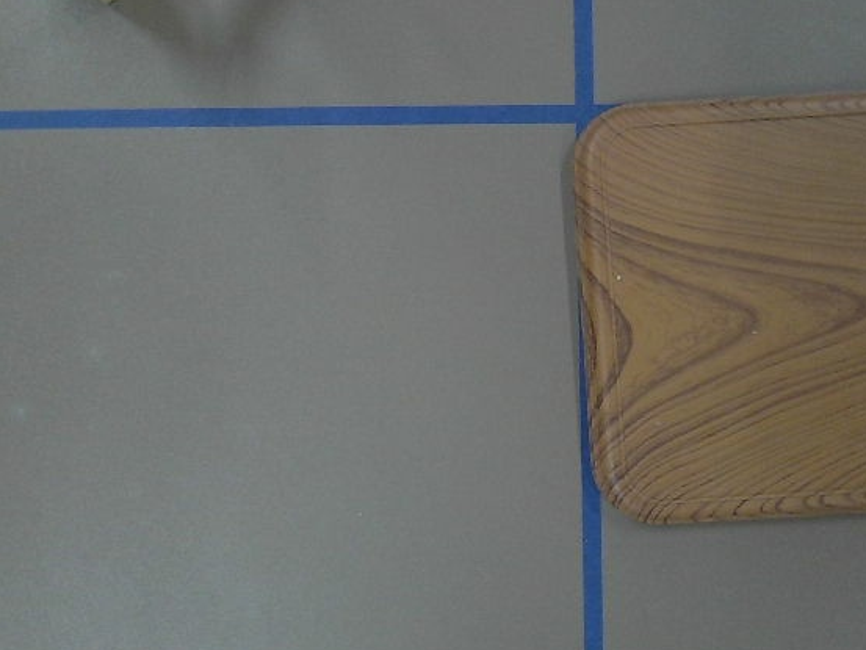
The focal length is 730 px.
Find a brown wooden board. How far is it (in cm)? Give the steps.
Position in the image: (779, 248)
Opposite edges: (772, 98), (796, 514)
Size in pixels = sqrt((796 - 772)^2 + (514 - 98)^2) = 417 px
Actual size ≈ 21.3 cm
Distance from the camera = focal length * actual size / size in pixels = 730 * 21.3 / 417 = 37.3 cm
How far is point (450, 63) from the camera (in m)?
0.39
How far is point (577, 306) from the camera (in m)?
0.39
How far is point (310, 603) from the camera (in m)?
0.38
